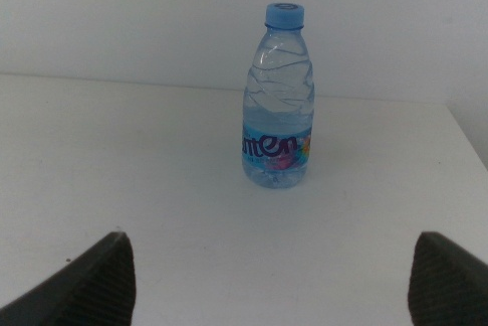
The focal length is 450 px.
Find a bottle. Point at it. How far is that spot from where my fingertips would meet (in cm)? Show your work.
Where the fingertips would meet: at (270, 269), depth: about 11.9 cm
Bottle: at (279, 90), depth: about 39.0 cm
Ahead = object depth - fingertip depth = 39.0 - 11.9 = 27.1 cm
Right of the fingertips: about 2.5 cm
Down from the fingertips: about -8.1 cm
Distance = sqrt(ahead^2 + right^2 + down^2) = sqrt(27.1^2 + 2.5^2 + (-8.1)^2) = 28.4 cm
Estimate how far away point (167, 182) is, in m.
0.440
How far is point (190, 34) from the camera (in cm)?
60.6
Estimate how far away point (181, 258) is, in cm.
35.3
